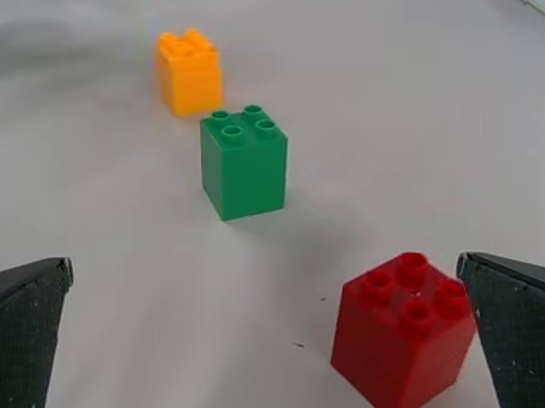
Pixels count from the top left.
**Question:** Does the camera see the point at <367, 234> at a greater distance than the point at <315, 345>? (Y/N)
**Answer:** Y

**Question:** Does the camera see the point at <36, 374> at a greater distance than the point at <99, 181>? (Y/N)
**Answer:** N

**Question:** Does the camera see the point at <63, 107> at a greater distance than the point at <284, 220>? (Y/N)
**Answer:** Y

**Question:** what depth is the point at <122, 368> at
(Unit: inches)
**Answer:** Depth: 7.9 in.

